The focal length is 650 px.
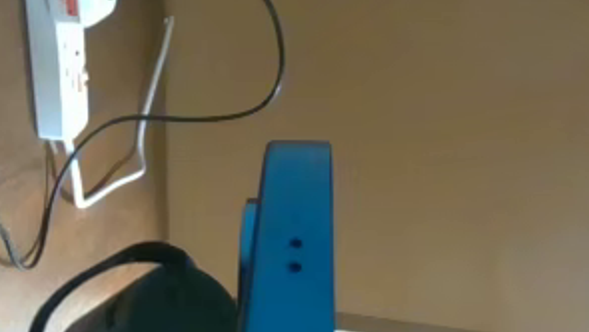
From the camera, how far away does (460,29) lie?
867 millimetres

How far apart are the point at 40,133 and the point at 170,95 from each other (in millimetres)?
418

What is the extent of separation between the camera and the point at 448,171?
3.046 feet

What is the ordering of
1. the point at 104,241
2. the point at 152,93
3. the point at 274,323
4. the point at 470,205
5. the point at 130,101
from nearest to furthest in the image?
the point at 274,323 → the point at 104,241 → the point at 130,101 → the point at 152,93 → the point at 470,205

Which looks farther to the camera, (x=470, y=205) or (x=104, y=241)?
(x=470, y=205)

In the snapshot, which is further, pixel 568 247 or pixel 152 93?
pixel 568 247

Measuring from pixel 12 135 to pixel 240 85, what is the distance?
462mm

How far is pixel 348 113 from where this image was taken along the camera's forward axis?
0.93m

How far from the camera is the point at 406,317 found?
3.377ft

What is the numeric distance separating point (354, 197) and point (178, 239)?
0.30 m

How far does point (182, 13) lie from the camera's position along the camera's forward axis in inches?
36.51

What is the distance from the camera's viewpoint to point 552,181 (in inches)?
35.90

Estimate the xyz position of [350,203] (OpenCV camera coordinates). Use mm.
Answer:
(84, 55, 970)

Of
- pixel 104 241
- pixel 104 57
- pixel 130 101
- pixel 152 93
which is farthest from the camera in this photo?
pixel 152 93

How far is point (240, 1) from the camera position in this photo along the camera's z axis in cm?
90.8

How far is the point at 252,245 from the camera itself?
3.86 inches

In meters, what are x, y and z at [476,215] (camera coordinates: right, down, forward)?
(0.265, 0.072, 0.945)

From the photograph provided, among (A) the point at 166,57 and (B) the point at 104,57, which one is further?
(A) the point at 166,57

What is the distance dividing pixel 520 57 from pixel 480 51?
53mm

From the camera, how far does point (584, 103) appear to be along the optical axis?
34.28 inches

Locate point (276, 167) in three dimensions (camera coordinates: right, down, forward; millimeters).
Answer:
(-3, 0, 113)

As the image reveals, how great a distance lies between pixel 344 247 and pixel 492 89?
1.050 ft

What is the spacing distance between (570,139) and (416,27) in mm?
262
